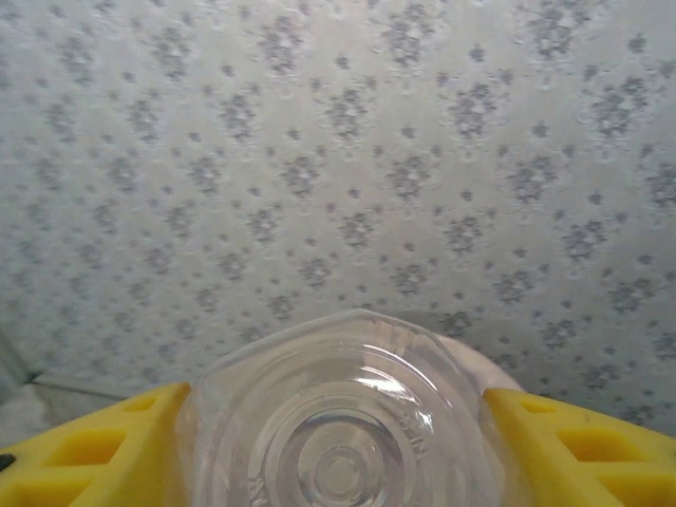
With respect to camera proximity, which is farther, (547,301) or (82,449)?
(547,301)

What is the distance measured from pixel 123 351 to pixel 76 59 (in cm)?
49.0

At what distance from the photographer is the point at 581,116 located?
1.150 ft

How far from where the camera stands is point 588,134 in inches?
14.05

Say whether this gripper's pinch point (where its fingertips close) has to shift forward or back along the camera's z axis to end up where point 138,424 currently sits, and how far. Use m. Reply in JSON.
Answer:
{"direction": "back", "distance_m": 0.020}

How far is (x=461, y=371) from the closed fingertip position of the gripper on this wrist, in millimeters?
308

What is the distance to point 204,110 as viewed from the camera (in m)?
0.431

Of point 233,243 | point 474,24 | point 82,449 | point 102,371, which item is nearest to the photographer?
point 82,449

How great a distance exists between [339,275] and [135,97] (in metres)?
0.302

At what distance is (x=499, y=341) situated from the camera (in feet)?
1.666

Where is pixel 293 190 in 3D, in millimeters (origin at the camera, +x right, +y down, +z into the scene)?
(-51, -70, 459)

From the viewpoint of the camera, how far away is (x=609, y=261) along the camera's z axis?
1.364ft

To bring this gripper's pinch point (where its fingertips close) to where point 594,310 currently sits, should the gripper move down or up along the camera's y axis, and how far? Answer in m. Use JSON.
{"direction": "down", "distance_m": 0.026}

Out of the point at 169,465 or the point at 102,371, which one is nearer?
the point at 169,465

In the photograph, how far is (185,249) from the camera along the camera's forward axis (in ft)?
1.804

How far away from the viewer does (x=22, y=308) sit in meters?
0.728

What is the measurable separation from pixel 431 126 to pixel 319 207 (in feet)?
0.492

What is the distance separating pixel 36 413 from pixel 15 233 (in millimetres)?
348

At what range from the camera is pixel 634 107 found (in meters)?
0.337

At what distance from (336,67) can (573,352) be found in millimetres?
420

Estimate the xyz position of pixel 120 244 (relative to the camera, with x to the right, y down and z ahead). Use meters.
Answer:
(-0.306, -0.013, 0.575)

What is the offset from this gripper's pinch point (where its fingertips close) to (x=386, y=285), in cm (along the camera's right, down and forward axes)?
(5.5, 0.3, 40.8)

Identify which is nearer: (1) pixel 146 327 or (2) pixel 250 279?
(2) pixel 250 279

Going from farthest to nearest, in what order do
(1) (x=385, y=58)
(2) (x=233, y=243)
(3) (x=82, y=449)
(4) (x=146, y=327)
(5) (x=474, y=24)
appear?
(4) (x=146, y=327), (2) (x=233, y=243), (1) (x=385, y=58), (5) (x=474, y=24), (3) (x=82, y=449)

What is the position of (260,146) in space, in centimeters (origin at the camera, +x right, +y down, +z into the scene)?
(-8.4, -11.5, 43.8)

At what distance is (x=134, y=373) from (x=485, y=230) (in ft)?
2.197

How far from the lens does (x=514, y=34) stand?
12.99 inches
